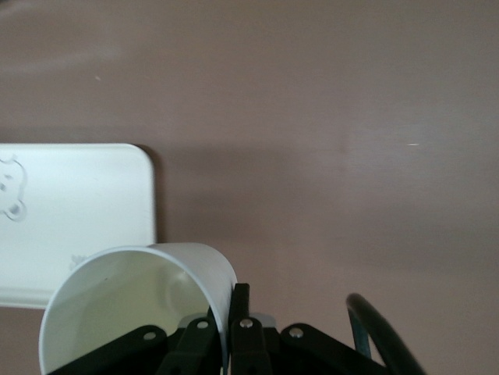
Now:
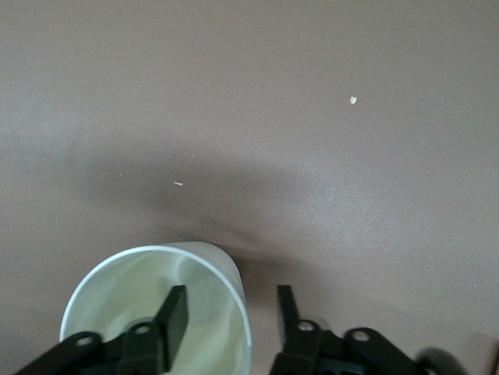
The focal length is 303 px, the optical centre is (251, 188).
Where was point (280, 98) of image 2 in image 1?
[467, 73]
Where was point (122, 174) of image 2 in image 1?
[377, 145]
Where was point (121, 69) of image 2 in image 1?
[361, 83]
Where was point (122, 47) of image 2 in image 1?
[358, 69]
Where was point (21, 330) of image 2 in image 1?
[340, 247]
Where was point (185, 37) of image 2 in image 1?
[397, 52]
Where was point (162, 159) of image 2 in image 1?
[400, 130]
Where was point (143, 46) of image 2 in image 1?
[371, 65]
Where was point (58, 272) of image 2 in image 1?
[352, 210]
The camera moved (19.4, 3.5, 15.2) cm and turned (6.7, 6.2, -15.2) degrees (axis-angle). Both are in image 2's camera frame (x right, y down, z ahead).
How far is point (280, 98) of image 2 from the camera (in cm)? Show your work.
Match in image 1: (467, 73)
Lens distortion: small
Corrected for the turn = (467, 73) rotated by (-6.7, -6.2, 15.2) degrees = (432, 168)
Disparity in x = 432 − 280 = 152 px
Pixels from centre = 432 − 251 = 181 px
Depth = (focal length × move right − pixels from centre × move ahead) / disparity = (303 × 19.4 − 181 × 15.2) / 152 = (5878.2 − 2751.2) / 152 = 3127 / 152 = 20.6 cm
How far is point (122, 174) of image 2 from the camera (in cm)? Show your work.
Match in image 1: (377, 145)
Lens distortion: small
Corrected for the turn = (377, 145) rotated by (-6.7, -6.2, 15.2) degrees = (342, 210)
Disparity in x = 342 − 122 = 220 px
Pixels from centre = 342 − 251 = 91 px
Depth = (focal length × move right − pixels from centre × move ahead) / disparity = (303 × 19.4 − 91 × 15.2) / 220 = (5878.2 − 1383.2) / 220 = 4495 / 220 = 20.4 cm
